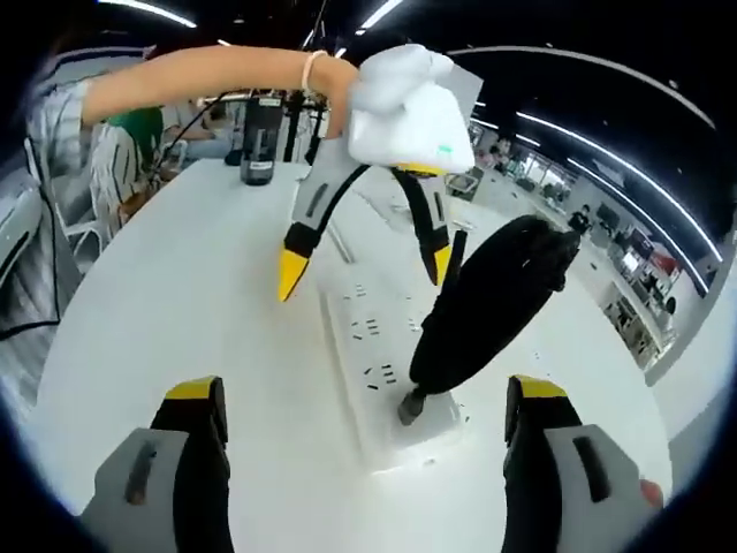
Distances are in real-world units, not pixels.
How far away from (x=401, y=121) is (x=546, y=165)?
16.279ft

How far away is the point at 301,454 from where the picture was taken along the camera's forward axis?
0.132 m

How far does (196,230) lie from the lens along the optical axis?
277 millimetres

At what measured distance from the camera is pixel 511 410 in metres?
0.079

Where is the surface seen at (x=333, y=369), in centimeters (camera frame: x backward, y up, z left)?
(-19.5, -7.8, 2.8)

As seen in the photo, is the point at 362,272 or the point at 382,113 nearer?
the point at 382,113

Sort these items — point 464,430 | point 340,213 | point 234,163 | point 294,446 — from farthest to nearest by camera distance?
point 234,163 → point 340,213 → point 464,430 → point 294,446

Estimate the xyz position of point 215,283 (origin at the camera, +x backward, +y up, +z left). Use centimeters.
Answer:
(-22.3, -0.8, 15.9)

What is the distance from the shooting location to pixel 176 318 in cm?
17.6

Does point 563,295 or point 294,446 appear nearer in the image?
point 294,446

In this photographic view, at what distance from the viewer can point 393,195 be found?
57.3 centimetres

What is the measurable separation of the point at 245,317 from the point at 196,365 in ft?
0.224

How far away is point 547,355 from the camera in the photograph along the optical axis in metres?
0.277

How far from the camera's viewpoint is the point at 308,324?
0.223 meters

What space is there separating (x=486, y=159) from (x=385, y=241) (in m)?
4.270

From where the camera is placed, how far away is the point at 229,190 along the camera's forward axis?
15.32 inches

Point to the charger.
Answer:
[484, 305]

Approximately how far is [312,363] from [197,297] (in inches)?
5.32
